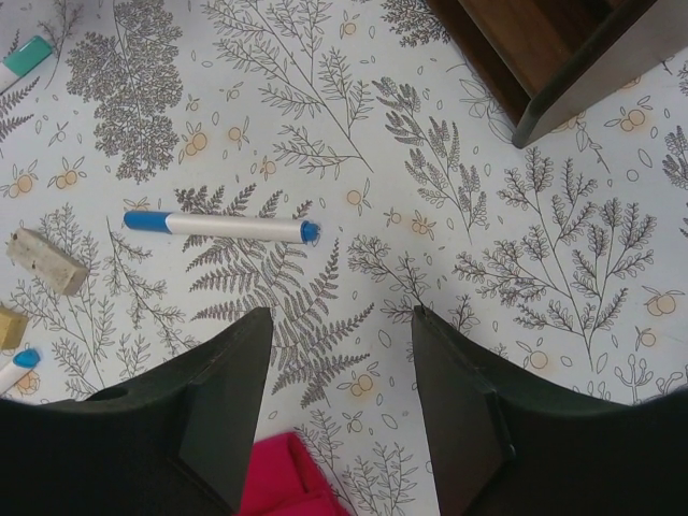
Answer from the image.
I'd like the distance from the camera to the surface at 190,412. 0.072 metres
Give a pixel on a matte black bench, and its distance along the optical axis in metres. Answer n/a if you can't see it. n/a
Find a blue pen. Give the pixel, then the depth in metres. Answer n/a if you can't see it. 220,225, 0.252 metres
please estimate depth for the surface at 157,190 0.271 metres
